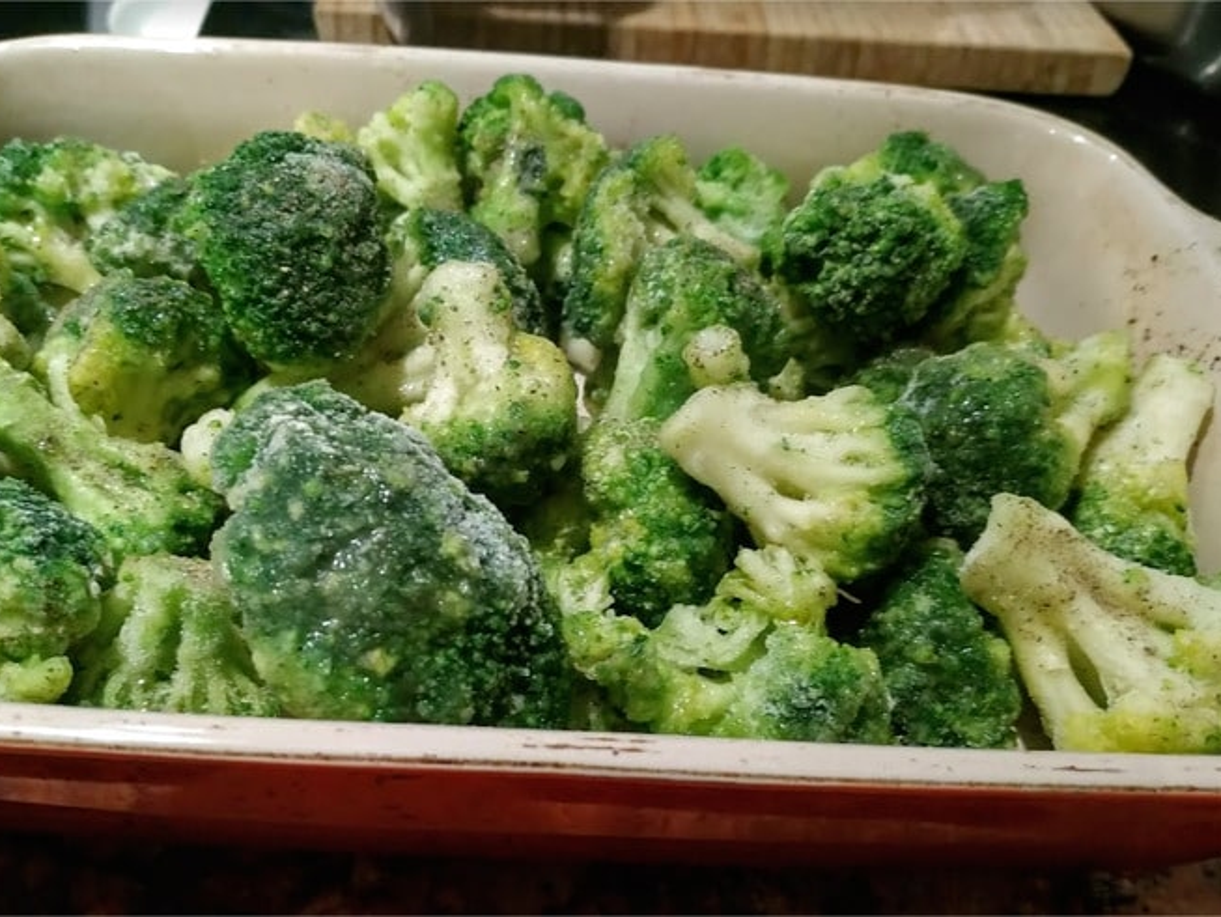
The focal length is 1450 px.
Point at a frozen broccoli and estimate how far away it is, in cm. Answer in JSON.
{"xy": [379, 572], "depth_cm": 22.4}
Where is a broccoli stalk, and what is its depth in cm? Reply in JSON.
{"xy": [809, 471], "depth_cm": 25.8}
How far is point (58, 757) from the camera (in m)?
0.20
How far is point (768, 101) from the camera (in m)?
0.34
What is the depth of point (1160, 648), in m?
0.25
